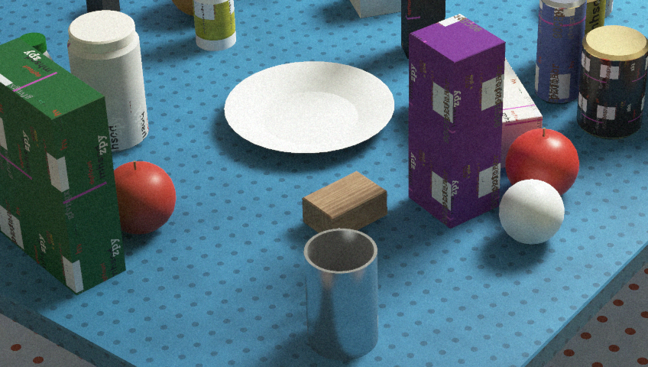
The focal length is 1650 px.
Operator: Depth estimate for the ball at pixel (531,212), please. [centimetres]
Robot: 166 cm.
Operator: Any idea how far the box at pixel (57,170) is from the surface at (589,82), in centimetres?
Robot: 62 cm.
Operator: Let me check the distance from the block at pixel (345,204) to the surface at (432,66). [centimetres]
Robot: 18 cm.
